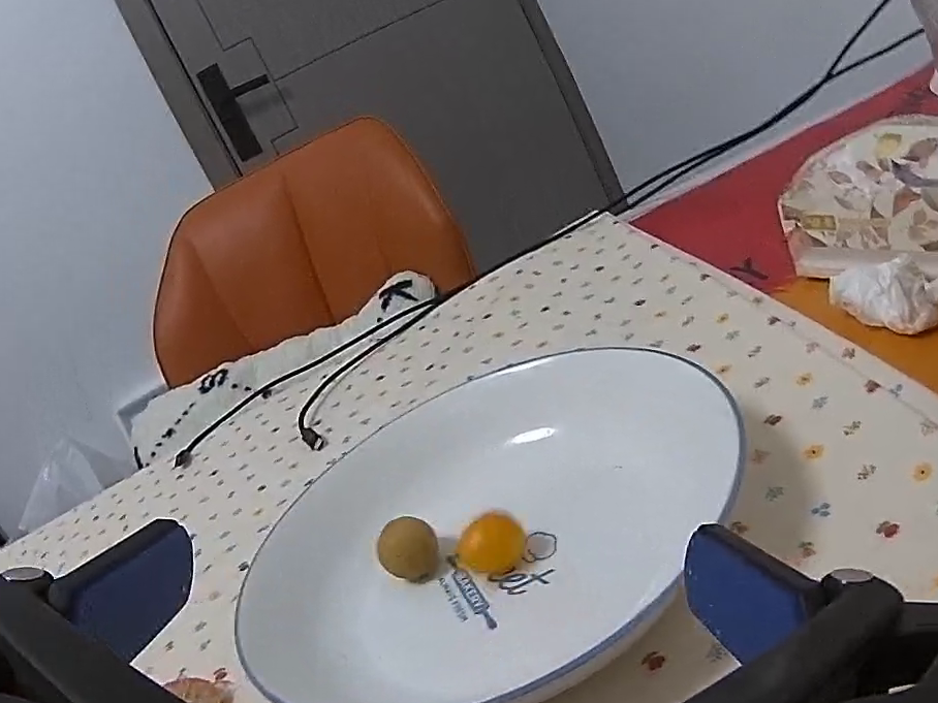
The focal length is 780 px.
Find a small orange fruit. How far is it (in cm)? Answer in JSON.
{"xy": [490, 548], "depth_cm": 28.5}
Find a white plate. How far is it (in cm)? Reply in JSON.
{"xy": [610, 451], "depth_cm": 31.4}
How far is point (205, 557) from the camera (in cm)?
42.5
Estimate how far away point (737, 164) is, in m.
0.599
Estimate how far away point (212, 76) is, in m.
1.631
